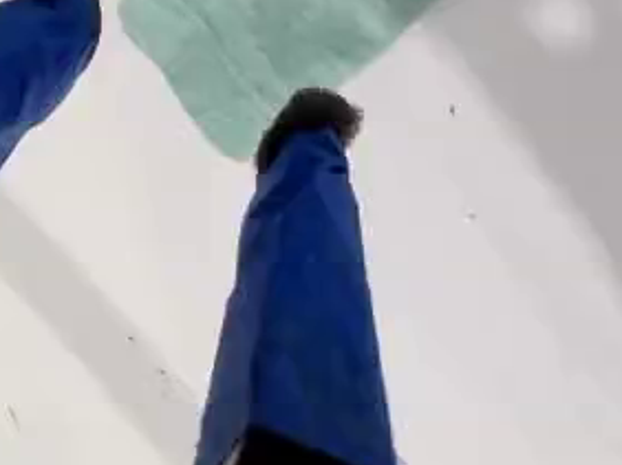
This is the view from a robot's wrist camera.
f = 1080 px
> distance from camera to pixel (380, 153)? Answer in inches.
About 10.2 in.
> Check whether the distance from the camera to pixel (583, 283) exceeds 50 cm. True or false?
False.
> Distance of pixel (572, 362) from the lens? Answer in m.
About 0.263 m.
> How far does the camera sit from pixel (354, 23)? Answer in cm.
About 24.4 cm.
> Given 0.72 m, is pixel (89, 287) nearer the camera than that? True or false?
True.
